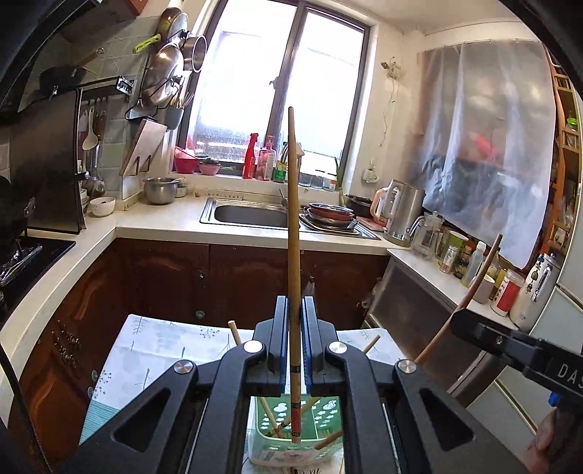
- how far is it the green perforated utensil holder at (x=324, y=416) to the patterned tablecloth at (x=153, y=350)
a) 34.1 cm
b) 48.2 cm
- a
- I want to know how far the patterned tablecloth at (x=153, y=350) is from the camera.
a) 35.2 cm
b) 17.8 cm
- a
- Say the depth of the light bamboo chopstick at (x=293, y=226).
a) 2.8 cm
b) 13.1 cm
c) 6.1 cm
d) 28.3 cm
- b
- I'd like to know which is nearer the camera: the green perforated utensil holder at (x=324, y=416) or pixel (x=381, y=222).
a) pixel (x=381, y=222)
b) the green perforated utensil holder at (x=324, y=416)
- b
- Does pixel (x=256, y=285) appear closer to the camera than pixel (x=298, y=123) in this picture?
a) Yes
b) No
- a
